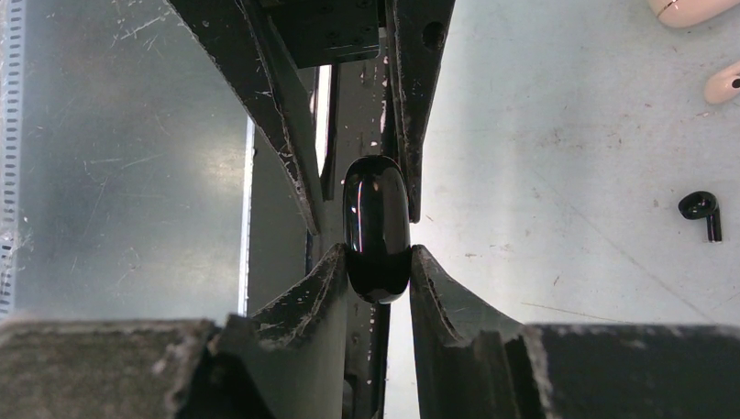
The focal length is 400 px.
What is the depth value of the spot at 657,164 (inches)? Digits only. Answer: 9.2
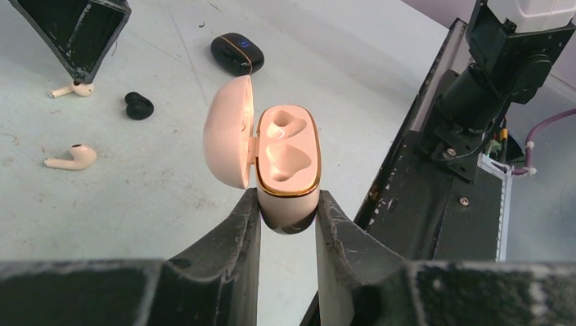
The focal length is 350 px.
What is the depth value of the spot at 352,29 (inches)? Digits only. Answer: 19.8
